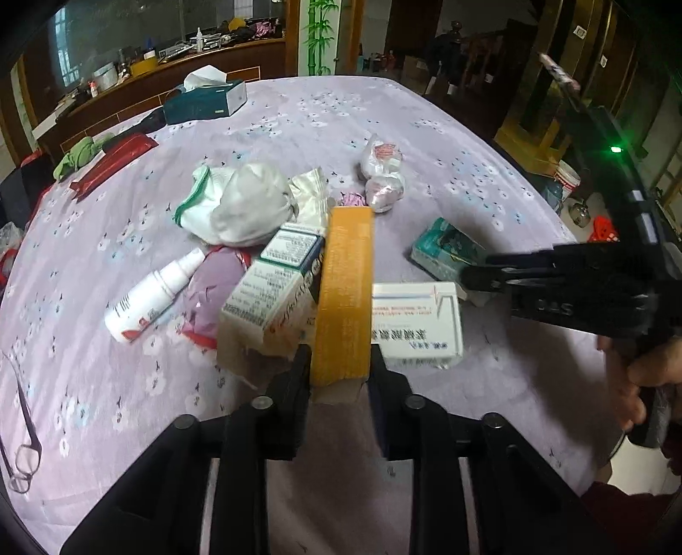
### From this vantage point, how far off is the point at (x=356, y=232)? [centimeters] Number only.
13

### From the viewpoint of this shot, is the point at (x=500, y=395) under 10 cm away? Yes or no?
No.

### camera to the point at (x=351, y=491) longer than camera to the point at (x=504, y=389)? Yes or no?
No.

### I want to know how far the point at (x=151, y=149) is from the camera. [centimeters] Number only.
31

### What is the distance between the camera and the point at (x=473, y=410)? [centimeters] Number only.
15

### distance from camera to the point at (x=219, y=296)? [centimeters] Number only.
15

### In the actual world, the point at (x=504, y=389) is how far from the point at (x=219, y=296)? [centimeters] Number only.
21

